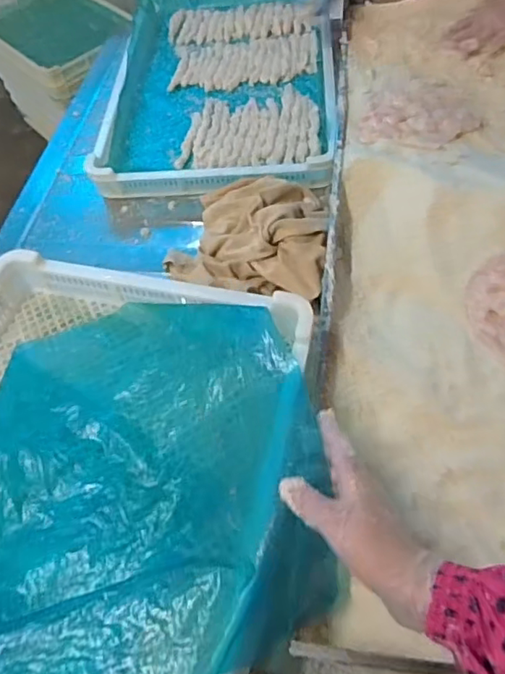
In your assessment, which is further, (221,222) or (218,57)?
(218,57)

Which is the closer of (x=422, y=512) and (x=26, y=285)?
(x=422, y=512)

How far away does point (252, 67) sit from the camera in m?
1.013

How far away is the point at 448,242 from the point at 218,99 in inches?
20.33

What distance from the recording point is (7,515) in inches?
22.62

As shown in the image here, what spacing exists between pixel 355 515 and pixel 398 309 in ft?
1.064

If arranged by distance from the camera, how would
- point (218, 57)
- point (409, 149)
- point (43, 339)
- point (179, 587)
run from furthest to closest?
1. point (218, 57)
2. point (409, 149)
3. point (43, 339)
4. point (179, 587)

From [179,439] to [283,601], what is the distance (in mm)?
172

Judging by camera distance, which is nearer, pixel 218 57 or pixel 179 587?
pixel 179 587

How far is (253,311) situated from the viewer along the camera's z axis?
616mm

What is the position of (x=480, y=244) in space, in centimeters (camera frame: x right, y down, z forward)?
(27.7, -11.5, 68.0)

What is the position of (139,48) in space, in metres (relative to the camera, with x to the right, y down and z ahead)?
(-0.229, -0.579, 1.063)

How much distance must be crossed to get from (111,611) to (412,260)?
0.493 meters

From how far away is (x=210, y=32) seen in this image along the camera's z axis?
1097mm

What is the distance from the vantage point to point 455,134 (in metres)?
0.793

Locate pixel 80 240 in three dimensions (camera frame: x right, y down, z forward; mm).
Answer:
(-264, -151, 860)

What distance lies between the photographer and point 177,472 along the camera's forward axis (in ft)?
1.892

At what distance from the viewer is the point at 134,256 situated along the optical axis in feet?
2.717

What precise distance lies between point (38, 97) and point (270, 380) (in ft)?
7.343

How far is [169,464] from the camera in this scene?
585 millimetres

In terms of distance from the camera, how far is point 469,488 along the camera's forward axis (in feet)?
1.902

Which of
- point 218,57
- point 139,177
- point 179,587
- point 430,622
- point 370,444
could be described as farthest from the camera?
point 218,57

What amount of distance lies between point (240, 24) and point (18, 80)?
1.580 meters
